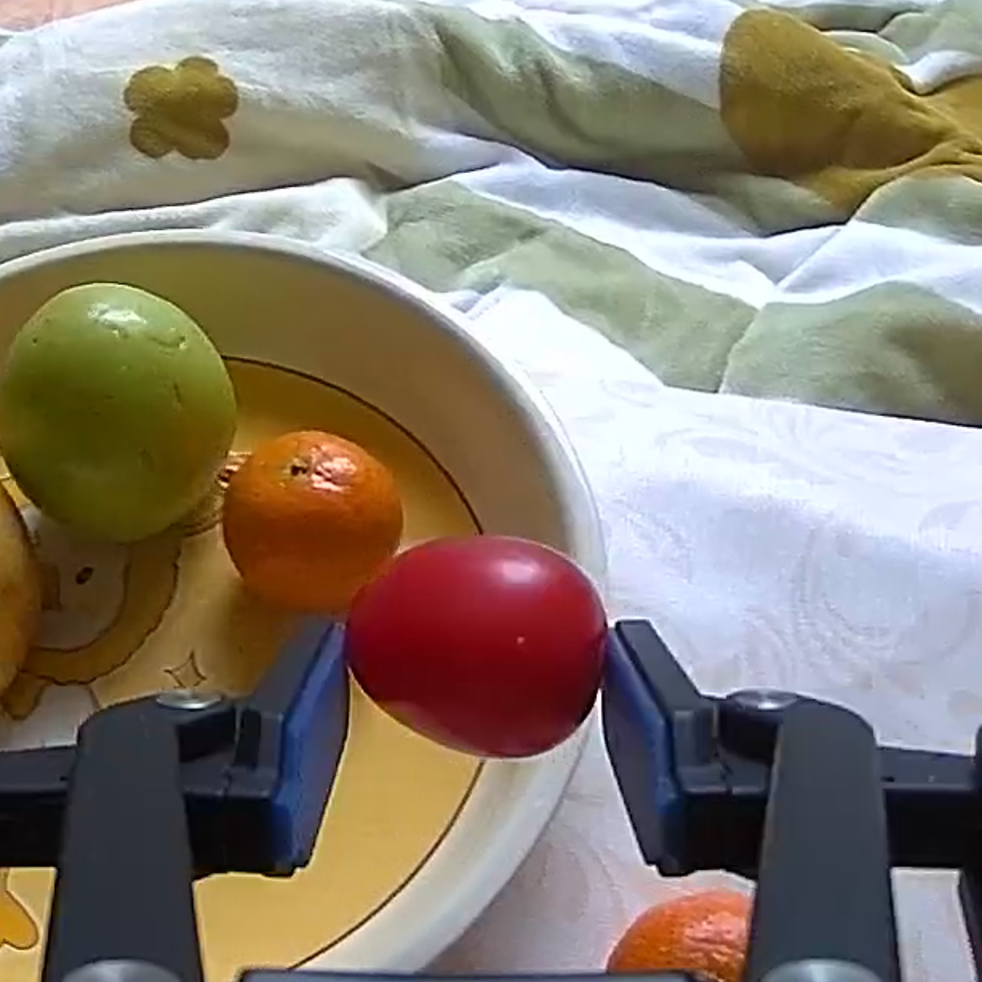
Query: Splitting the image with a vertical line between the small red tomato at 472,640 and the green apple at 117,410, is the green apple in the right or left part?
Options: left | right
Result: left
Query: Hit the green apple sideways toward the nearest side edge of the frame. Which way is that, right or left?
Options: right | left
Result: left
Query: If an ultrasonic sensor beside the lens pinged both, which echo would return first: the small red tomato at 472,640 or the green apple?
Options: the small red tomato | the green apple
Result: the small red tomato
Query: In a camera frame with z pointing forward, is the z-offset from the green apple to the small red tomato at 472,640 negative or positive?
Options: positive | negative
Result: negative
